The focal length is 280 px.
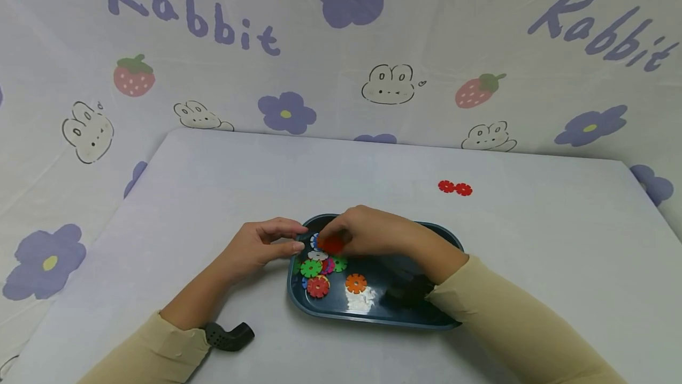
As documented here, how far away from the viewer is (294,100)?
54.9cm

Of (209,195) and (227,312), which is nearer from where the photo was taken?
(227,312)

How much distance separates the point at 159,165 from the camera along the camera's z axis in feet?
1.86

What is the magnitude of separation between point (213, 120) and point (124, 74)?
17.4cm

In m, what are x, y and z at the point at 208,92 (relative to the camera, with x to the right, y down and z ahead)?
(-0.265, -0.220, 0.552)

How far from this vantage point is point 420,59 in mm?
458

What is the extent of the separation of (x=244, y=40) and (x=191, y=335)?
0.48 metres

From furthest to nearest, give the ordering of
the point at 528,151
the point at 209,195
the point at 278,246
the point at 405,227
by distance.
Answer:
the point at 528,151 → the point at 209,195 → the point at 278,246 → the point at 405,227

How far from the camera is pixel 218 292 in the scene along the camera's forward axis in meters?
0.37

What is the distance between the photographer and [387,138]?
24.43 inches

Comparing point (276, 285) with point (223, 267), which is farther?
point (276, 285)

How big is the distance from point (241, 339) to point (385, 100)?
1.600 ft

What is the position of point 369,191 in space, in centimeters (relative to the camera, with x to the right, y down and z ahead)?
(5.6, -0.2, 55.2)

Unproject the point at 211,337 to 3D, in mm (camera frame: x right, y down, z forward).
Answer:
(-164, 204, 350)

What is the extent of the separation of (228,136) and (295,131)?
15.4 cm

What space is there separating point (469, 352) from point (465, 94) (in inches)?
18.10

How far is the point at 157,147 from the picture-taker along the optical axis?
0.58 metres

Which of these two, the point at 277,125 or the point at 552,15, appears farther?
the point at 277,125

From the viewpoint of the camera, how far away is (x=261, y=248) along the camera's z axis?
379 millimetres

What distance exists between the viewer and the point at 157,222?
19.61 inches

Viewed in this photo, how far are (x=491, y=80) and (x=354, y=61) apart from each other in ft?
0.79

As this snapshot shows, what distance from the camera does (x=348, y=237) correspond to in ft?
1.37

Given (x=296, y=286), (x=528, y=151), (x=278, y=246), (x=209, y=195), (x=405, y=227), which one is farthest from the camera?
(x=528, y=151)
